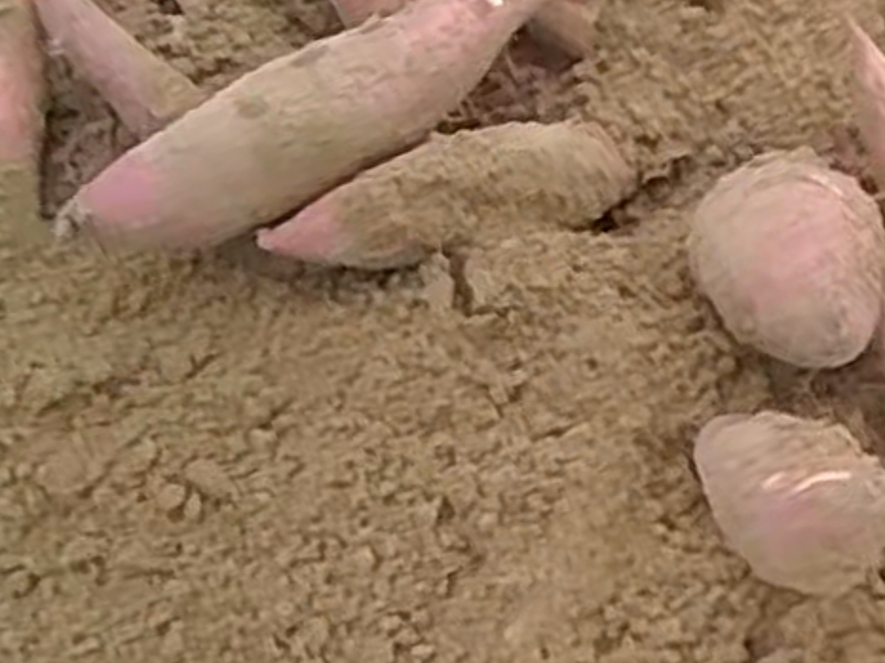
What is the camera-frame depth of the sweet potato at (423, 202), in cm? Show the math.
Edges: (257, 240), (627, 160)
Physical size parallel to the image plane ~ 18.7 cm
Size in the image = sqrt((627 - 257)**2 + (240 - 160)**2) = 379 px
Focal length ~ 1320 px
Depth = focal length * physical size / size in the image = 1320 * 18.7 / 379 = 65.1 cm
